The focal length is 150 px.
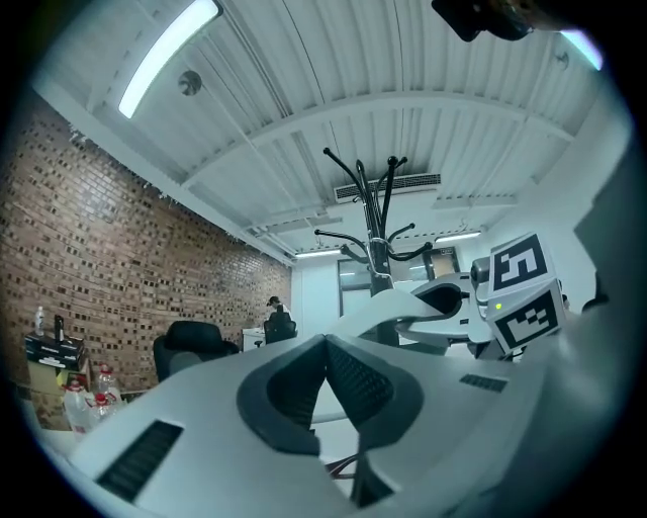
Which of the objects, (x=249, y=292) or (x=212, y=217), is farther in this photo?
(x=249, y=292)

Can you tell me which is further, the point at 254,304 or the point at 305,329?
the point at 305,329

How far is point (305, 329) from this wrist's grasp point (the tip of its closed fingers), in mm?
6828

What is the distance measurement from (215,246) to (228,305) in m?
1.487

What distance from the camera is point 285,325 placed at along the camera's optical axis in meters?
3.398

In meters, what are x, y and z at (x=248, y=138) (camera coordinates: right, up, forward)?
(-1.127, 1.661, 1.752)

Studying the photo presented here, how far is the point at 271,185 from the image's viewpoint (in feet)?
10.078

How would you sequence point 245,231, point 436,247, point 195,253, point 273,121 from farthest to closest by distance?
1. point 436,247
2. point 245,231
3. point 195,253
4. point 273,121

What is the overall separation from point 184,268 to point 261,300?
273.9 cm

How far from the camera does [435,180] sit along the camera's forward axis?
2337 millimetres

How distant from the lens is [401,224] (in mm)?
4744

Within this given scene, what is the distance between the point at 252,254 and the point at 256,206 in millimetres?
1596

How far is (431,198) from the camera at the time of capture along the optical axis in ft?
8.941

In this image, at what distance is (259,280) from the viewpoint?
4.755 metres

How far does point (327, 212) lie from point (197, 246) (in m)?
2.967

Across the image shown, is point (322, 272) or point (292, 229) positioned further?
point (322, 272)

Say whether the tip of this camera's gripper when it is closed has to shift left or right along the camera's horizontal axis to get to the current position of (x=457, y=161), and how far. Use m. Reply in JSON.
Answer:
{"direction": "right", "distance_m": 2.669}

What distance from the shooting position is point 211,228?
3.119 m

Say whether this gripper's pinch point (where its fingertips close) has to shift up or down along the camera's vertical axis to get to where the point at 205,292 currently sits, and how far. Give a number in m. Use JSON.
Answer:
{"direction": "down", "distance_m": 0.795}

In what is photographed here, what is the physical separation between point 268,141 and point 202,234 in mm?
2479

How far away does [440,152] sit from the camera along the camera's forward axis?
2188 millimetres

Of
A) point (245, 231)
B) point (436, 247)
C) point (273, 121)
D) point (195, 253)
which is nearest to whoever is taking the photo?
point (273, 121)

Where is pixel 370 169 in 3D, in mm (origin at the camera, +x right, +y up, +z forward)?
(858, 1661, 2742)

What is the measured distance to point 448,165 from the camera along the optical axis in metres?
2.430

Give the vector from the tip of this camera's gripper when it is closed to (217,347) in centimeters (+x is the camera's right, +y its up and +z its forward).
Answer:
(-89.7, -71.3, 87.4)

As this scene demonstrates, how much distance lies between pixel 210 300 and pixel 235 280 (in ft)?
3.037

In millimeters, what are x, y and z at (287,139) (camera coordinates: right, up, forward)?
(-636, 1861, 2112)
